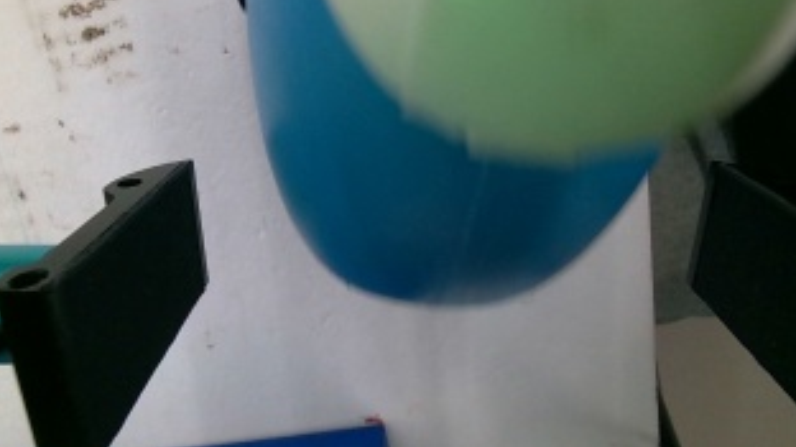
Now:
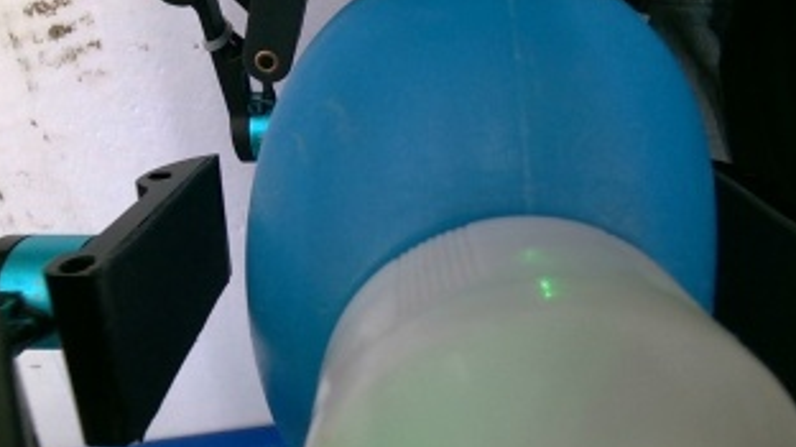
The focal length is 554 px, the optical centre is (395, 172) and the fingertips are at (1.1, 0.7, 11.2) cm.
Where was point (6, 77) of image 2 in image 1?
[37, 78]
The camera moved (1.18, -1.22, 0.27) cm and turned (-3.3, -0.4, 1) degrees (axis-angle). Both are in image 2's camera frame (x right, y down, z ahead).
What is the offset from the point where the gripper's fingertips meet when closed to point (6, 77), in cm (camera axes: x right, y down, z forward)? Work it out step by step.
In image 1: (37, 78)
Lens distortion: small
Corrected for the turn = (37, 78) rotated by (3.3, 0.4, -1) degrees = (37, 52)
Shift in x = 37 − 6 = 31 px
Pixels from centre = 37 − 395 = -358 px
Depth = (focal length × move right − pixels from centre × move ahead) / shift = (554 × 1.18 − (-358) × 0.27) / 31 = (653.72 − (-96.66)) / 31 = 750.38 / 31 = 24.2 cm
Right of the camera ≈ -17.2 cm
Down from the camera ≈ -4.2 cm
Offset = (right, down, depth) − fingertips = (-17.2, -4.2, 24.2) − (1.1, 0.7, 11.2) = (-18.3, -4.9, 13.0) cm
Between the fingers? no
